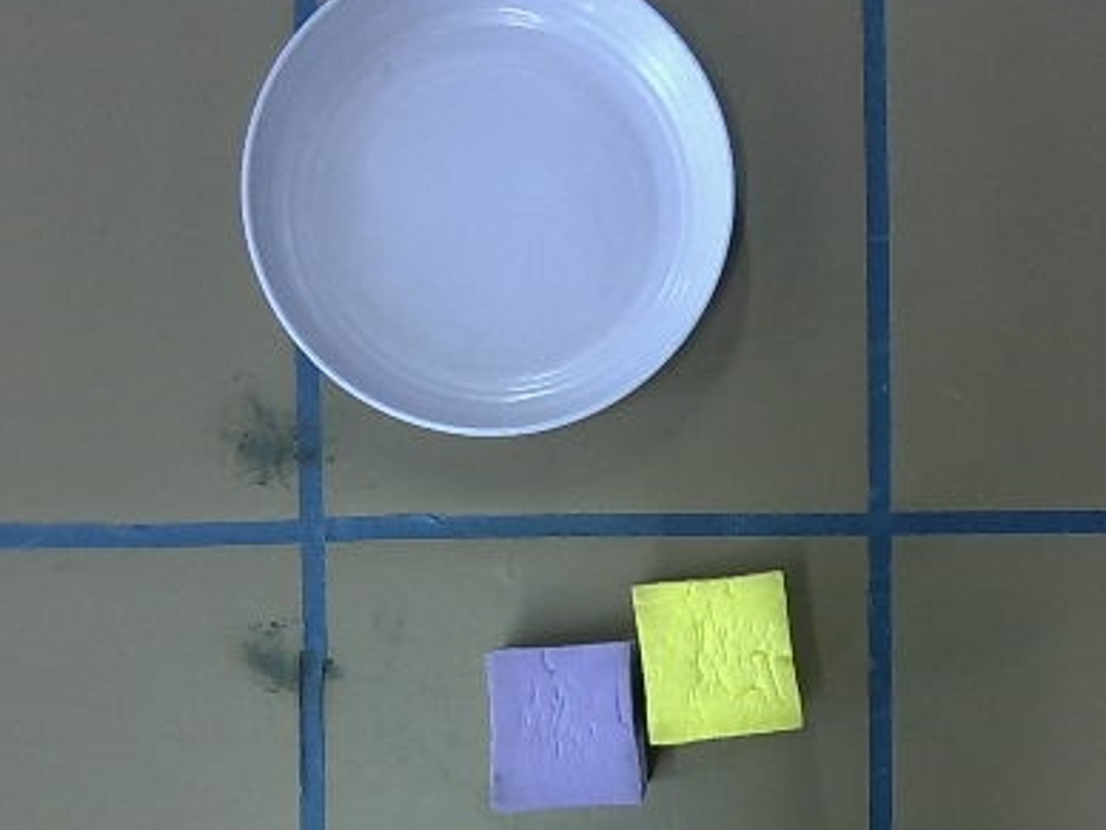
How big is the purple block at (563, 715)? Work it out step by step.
Physical size ≈ 6.0 cm
Edge pixels: (560, 648), (569, 805)
Apparent size = √((569 − 560)² + (805 − 648)²) = 157 px
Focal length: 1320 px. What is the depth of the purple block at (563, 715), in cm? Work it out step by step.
Distance from the camera = focal length × physical size ÷ apparent size = 1320 × 6.0 ÷ 157 = 50.4 cm
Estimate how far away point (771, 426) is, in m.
0.56
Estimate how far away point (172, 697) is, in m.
0.55
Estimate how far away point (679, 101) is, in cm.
54.6
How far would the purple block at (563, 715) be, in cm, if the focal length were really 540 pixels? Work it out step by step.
Distance from the camera = focal length × physical size ÷ apparent size = 540 × 6.0 ÷ 157 = 20.6 cm
